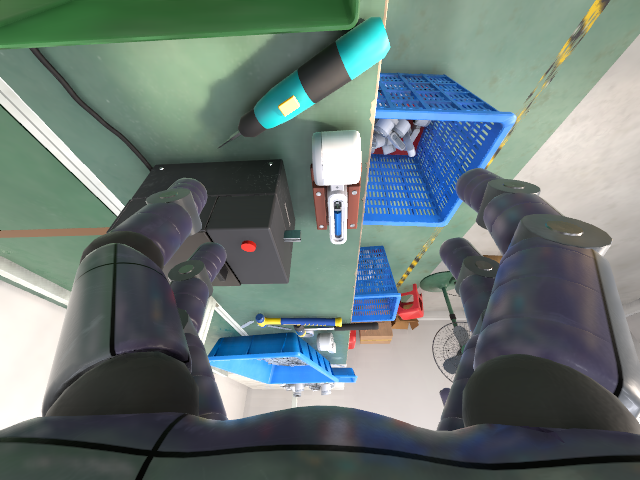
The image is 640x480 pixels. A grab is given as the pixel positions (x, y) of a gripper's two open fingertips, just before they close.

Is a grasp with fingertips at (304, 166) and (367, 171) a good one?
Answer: Yes

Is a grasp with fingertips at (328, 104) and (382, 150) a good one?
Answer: No

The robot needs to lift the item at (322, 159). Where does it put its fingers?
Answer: [[305, 156], [368, 153]]

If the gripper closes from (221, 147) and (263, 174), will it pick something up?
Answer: No

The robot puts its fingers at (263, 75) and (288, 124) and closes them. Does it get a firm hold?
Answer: Yes

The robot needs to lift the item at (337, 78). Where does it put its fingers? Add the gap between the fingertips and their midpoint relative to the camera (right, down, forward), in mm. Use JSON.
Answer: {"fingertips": [[271, 70], [301, 117]], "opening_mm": 54, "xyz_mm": [-34, -155, 262]}

